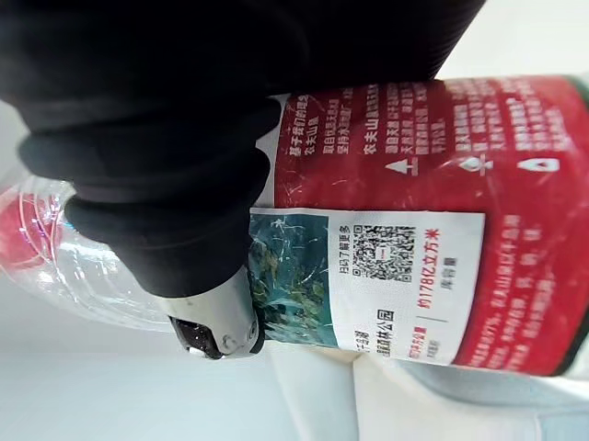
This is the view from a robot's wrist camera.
**Question:** Checking: how far is the surface at (x=312, y=93) from my camera right now (cm)? Just the number.
**Answer:** 7.1

**Question:** How far is it from the surface at (x=299, y=235) over to the surface at (x=462, y=252) (cm)? Just the number.
**Answer:** 3.7

**Question:** Give me the depth of the surface at (x=513, y=268). Measure in cm. Just the number.
**Answer:** 6.3

**Question:** need distance the surface at (x=513, y=233) to the surface at (x=472, y=320)
Measure in cm. Just the number.
**Answer:** 2.2

**Question:** Estimate the distance from the camera to the surface at (x=472, y=320). Measure in cm. Just the number.
**Answer:** 6.6

**Question:** If you stretched a string from the surface at (x=59, y=183) straight to the surface at (x=312, y=93), how long would it be (cm)? Just the number.
**Answer:** 8.3

**Question:** What's the camera depth reading for the surface at (x=299, y=235) (cm)? Just the number.
**Answer:** 6.8

**Question:** What's the z-distance of the surface at (x=462, y=252) from the camera (cm)? Just the number.
**Answer:** 6.1

